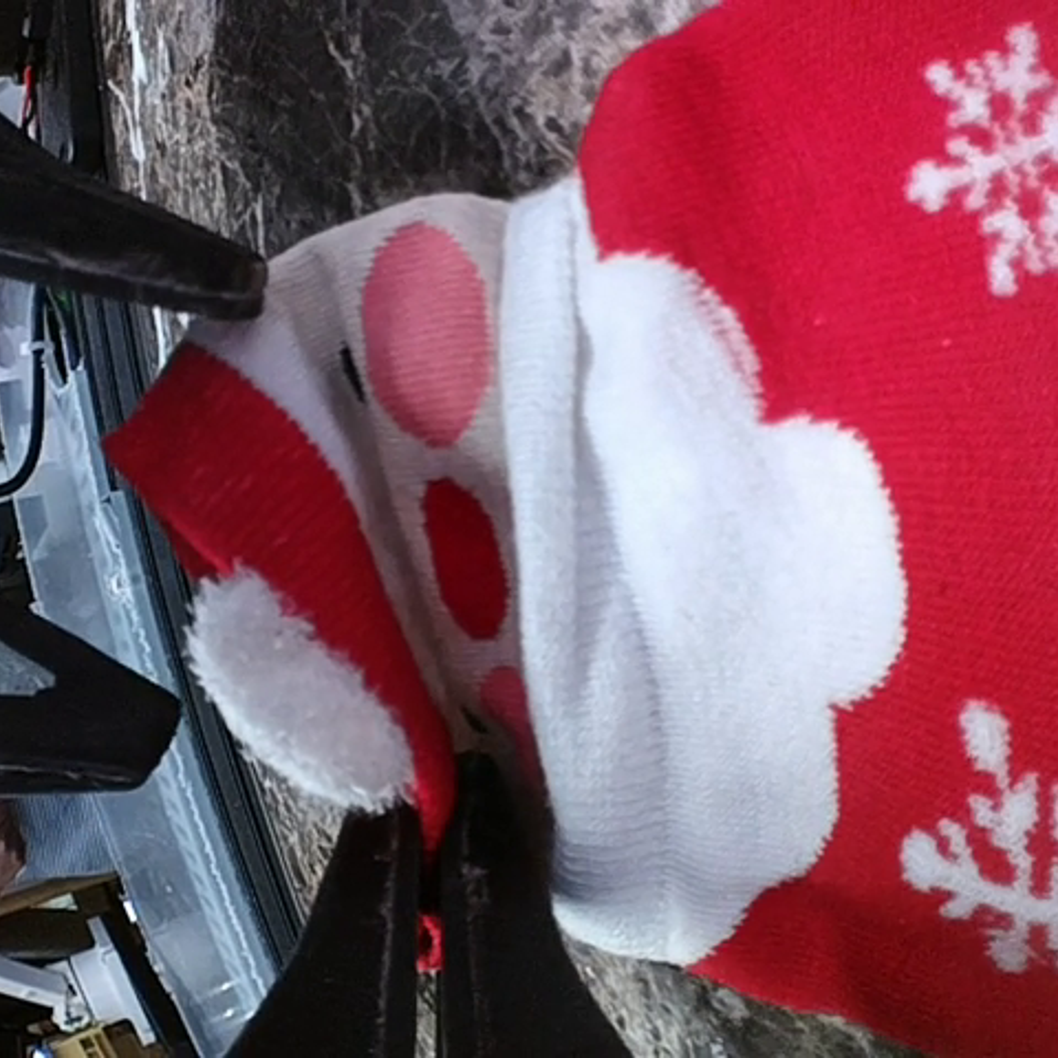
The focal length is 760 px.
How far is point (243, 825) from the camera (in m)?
0.21
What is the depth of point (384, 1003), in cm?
4.4
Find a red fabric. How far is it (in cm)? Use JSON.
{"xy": [241, 490], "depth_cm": 6.9}
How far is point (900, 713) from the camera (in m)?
0.05
